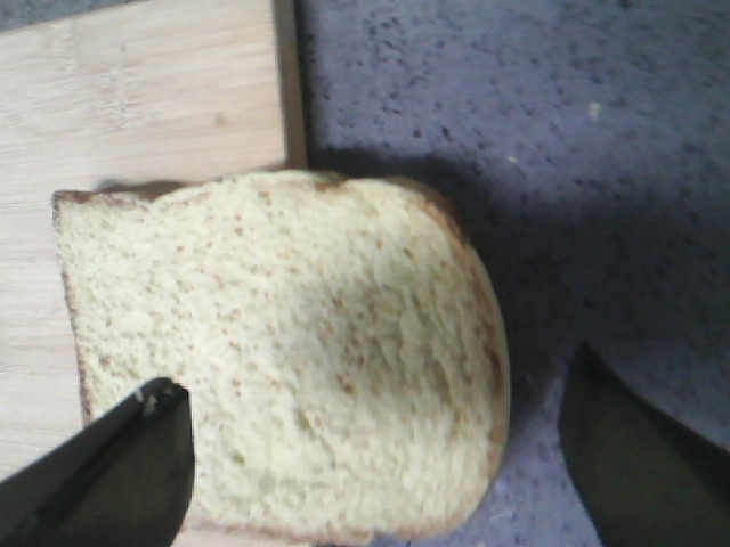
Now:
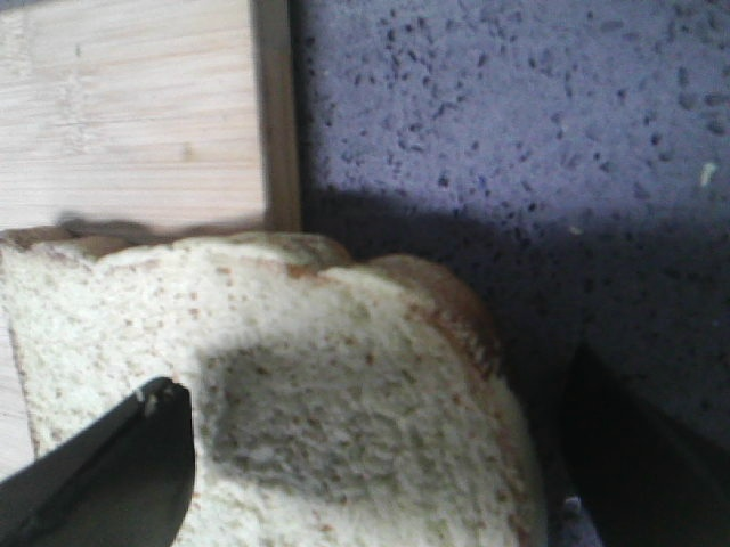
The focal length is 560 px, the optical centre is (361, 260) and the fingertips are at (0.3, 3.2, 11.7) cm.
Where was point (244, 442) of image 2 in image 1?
[280, 329]
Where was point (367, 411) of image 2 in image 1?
[378, 285]
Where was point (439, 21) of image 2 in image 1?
[408, 18]
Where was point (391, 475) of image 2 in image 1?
[398, 332]
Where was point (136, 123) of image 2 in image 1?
[174, 101]
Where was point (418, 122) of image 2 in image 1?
[395, 91]
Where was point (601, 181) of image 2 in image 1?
[527, 123]
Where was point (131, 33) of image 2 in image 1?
[171, 32]
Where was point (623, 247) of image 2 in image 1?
[545, 168]
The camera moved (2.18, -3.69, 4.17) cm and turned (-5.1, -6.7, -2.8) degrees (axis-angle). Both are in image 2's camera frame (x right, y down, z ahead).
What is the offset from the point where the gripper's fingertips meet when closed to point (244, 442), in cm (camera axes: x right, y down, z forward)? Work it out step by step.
Match in image 1: (280, 329)
Lens distortion: small
Without the rotation = (280, 329) rotated by (5.1, 6.7, 2.8) degrees = (344, 276)
Disparity in y = 276 - 442 = -166 px
Pixels from centre = 276 - 260 = 16 px
Depth = (focal length · move down - pixels from centre · move ahead) / disparity = (560 · (-3.69) - 16 · 4.17) / (-166) = (-2066.4 - 66.72) / (-166) = -2133.12 / (-166) = 12.9 cm
Right of the camera = (x - centre x) · depth / focal length = (244 - 361) · 12.9 / 560 = -2.7 cm
Down from the camera = (y - centre y) · depth / focal length = (442 - 260) · 12.9 / 560 = 4.2 cm
Offset = (right, down, depth) - fingertips = (-2.7, 4.2, 12.9) - (0.3, 3.2, 11.7) = (-3.0, 1.0, 1.2) cm
Between the fingers? maybe
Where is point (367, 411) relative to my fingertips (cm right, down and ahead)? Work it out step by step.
Match in image 1: (378, 285)
Lens distortion: small
Without the rotation = (378, 285) rotated by (5.1, 6.7, 2.8) degrees = (444, 238)
Disparity in y = 238 - 411 = -173 px
Pixels from centre = 238 - 260 = -22 px
Depth = (focal length · move down - pixels from centre · move ahead) / disparity = (560 · (-3.69) - (-22) · 4.17) / (-173) = (-2066.4 - (-91.74)) / (-173) = -1974.66 / (-173) = 11.4 cm
Right of the camera = (x - centre x) · depth / focal length = (367 - 361) · 11.4 / 560 = 0.1 cm
Down from the camera = (y - centre y) · depth / focal length = (411 - 260) · 11.4 / 560 = 3.1 cm
Offset = (right, down, depth) - fingertips = (0.1, 3.1, 11.4) - (0.3, 3.2, 11.7) = (-0.2, -0.1, -0.3) cm
Between the fingers? yes
